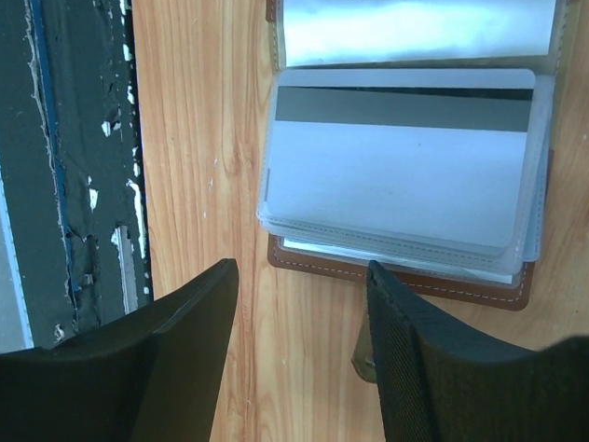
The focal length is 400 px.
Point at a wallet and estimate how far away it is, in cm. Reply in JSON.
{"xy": [330, 250], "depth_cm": 16.5}
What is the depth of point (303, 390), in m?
0.202
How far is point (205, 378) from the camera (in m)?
0.106
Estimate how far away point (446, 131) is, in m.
0.129
